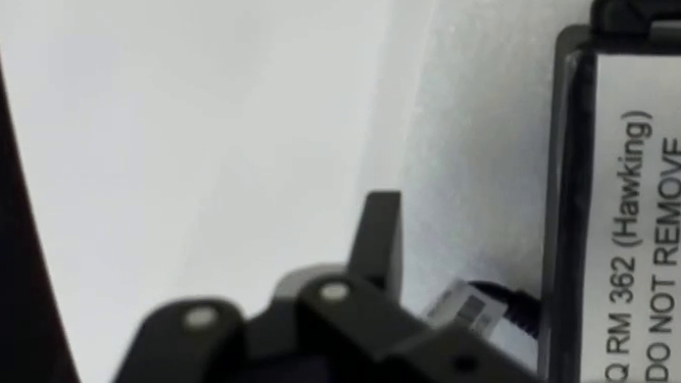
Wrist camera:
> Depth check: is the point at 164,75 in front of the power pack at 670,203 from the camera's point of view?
No.
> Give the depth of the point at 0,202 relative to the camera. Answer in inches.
45.7 in.
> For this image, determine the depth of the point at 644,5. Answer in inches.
6.8 in.
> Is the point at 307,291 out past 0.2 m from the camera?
No.
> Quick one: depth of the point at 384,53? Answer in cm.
20.2 cm.
